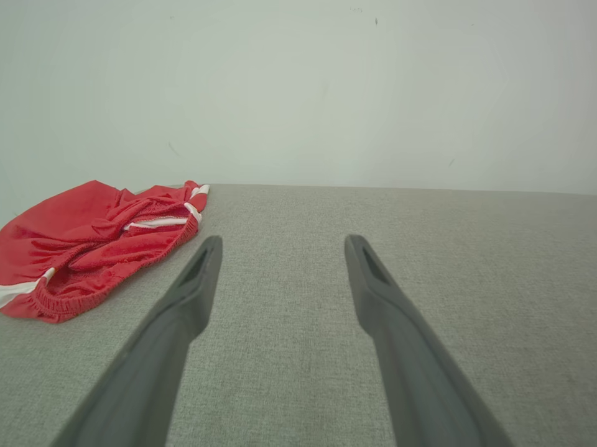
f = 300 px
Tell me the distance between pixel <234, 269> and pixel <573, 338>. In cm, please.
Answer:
27.8cm
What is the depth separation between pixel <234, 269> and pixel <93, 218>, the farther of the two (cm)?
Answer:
4.9cm
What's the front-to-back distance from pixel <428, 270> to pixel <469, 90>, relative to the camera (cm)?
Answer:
28.7cm
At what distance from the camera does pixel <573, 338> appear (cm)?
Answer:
22.4cm
